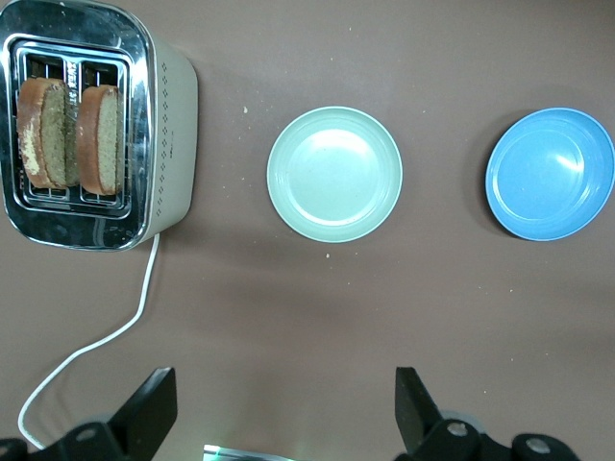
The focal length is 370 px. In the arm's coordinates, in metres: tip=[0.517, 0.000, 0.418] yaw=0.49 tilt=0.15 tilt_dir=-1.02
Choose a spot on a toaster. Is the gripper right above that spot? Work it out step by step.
Toaster: at (86, 43)
Where the gripper would land: (301, 210)
Gap right in the picture: about -0.197 m
Gap up in the picture: about 0.197 m
Picture right, in the arm's axes = (cos(yaw), sin(yaw)) = (cos(0.49), sin(0.49)) = (0.882, 0.471)
Picture up, in the arm's axes = (-sin(yaw), cos(yaw)) = (-0.471, 0.882)
Move = gap right * picture right + gap up * picture up = -0.197 * (0.882, 0.471) + 0.197 * (-0.471, 0.882) = (-0.267, 0.081) m
Goal = tip + move = (0.517, 0.000) + (-0.267, 0.081) = (0.250, 0.081) m
Distance to move = sqrt((-0.267)^2 + 0.081^2) = 0.279 m
Lined up (within 0.02 m)? 0.279 >= 0.02, so no
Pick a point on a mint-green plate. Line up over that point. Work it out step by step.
Mint-green plate: at (333, 168)
Where the gripper would land: (301, 210)
Gap right in the picture: about 0.050 m
Gap up in the picture: about 0.063 m
Picture right, in the arm's axes = (cos(yaw), sin(yaw)) = (cos(0.49), sin(0.49)) = (0.882, 0.471)
Picture up, in the arm's axes = (-sin(yaw), cos(yaw)) = (-0.471, 0.882)
Move = gap right * picture right + gap up * picture up = 0.050 * (0.882, 0.471) + 0.063 * (-0.471, 0.882) = (0.014, 0.079) m
Goal = tip + move = (0.517, 0.000) + (0.014, 0.079) = (0.531, 0.079) m
Distance to move = sqrt(0.014^2 + 0.079^2) = 0.080 m
Lined up to begin with (within 0.02 m)? 0.080 >= 0.02, so no
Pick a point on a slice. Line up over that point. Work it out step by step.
Slice: at (97, 119)
Where the gripper would land: (301, 210)
Gap right in the picture: about -0.177 m
Gap up in the picture: about 0.124 m
Picture right, in the arm's axes = (cos(yaw), sin(yaw)) = (cos(0.49), sin(0.49)) = (0.882, 0.471)
Picture up, in the arm's axes = (-sin(yaw), cos(yaw)) = (-0.471, 0.882)
Move = gap right * picture right + gap up * picture up = -0.177 * (0.882, 0.471) + 0.124 * (-0.471, 0.882) = (-0.215, 0.026) m
Goal = tip + move = (0.517, 0.000) + (-0.215, 0.026) = (0.302, 0.026) m
Distance to move = sqrt((-0.215)^2 + 0.026^2) = 0.217 m
Lined up to begin with (within 0.02 m)? 0.217 >= 0.02, so no
